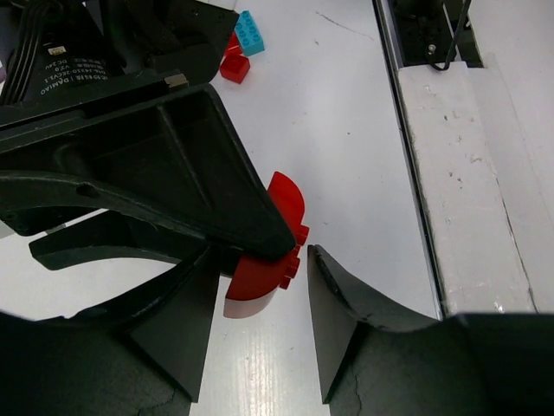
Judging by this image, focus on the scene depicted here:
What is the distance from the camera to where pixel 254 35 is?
19.03 inches

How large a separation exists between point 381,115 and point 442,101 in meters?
0.082

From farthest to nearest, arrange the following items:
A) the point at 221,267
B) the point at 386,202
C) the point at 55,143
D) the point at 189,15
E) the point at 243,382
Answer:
the point at 386,202, the point at 243,382, the point at 189,15, the point at 221,267, the point at 55,143

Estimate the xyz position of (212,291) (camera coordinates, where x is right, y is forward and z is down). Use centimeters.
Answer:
(-2.5, 13.5, 3.2)

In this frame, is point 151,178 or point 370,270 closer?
point 151,178

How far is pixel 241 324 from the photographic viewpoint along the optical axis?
38.9 centimetres

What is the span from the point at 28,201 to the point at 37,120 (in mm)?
31

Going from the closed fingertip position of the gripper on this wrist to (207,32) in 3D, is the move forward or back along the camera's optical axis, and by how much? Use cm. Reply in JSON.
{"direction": "forward", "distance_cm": 6.9}

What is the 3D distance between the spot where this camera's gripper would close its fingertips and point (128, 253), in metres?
0.072

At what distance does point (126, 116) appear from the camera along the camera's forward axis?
0.132 metres

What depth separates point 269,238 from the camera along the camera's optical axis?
0.442 ft

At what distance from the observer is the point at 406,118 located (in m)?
0.444

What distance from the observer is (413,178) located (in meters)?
0.423

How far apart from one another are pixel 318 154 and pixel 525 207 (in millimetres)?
256

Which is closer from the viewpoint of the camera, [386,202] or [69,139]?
[69,139]

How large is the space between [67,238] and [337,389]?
0.148m

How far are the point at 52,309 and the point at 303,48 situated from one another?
0.485 m

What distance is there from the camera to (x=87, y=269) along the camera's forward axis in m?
0.426

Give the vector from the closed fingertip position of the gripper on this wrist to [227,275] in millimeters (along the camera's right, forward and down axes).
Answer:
(-18, 14, 14)

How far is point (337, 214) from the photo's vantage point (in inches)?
16.41

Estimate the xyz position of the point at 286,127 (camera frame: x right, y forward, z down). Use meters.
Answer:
(0.014, 0.458, -0.111)

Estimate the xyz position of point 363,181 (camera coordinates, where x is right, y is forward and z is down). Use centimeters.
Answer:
(11.1, 42.6, -3.6)

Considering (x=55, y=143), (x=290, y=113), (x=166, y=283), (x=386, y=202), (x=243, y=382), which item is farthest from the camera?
(x=290, y=113)

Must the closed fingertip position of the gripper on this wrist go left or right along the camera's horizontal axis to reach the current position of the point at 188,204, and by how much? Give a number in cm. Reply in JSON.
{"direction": "left", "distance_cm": 2.9}

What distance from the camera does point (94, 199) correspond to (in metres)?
0.128

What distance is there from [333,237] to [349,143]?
0.128 meters

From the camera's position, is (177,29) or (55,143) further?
(177,29)
